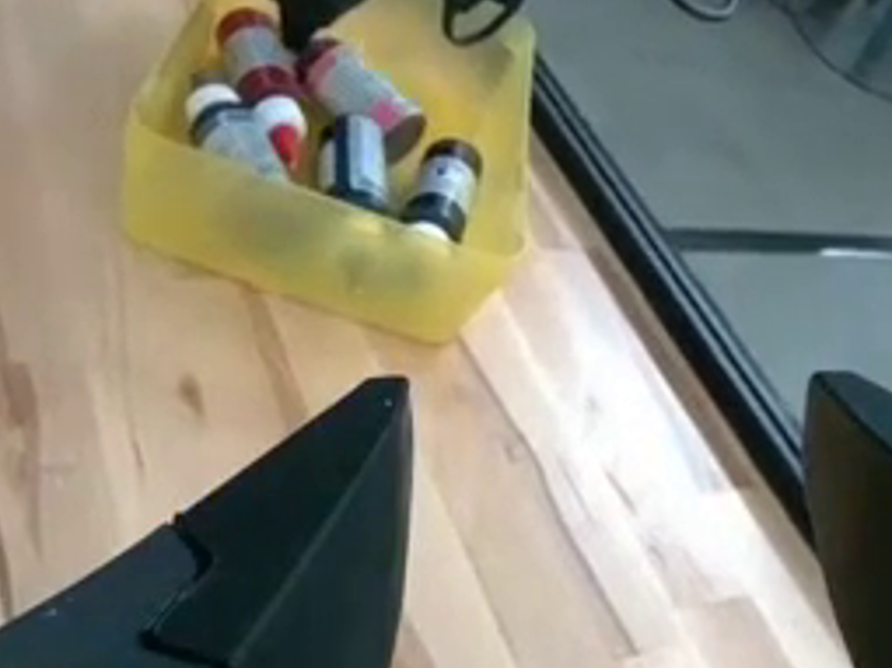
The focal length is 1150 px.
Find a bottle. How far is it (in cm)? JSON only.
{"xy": [348, 89], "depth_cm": 60.5}
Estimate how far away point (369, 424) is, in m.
0.092
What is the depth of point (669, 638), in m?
0.480
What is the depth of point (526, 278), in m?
0.630
